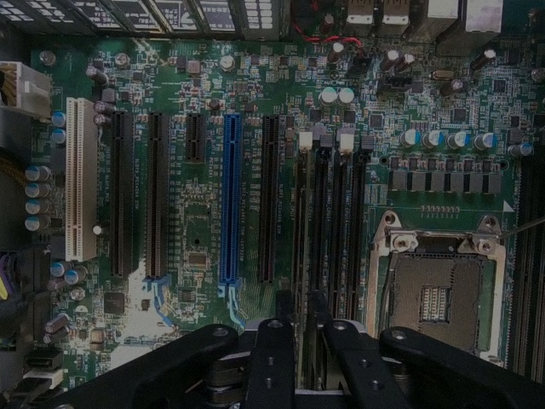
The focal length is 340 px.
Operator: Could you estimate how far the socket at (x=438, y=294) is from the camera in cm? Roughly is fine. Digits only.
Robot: 18
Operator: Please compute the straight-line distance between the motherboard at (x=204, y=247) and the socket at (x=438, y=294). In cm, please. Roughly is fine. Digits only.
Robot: 13
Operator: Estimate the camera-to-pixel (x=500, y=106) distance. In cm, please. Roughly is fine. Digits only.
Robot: 18
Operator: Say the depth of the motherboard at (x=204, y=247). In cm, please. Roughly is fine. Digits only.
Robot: 19
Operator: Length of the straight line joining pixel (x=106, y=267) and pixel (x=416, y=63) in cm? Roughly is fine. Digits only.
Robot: 20
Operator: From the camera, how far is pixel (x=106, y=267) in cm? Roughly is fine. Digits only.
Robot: 19
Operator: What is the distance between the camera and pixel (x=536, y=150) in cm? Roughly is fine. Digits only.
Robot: 18
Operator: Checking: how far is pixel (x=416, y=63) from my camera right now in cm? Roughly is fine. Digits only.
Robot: 18
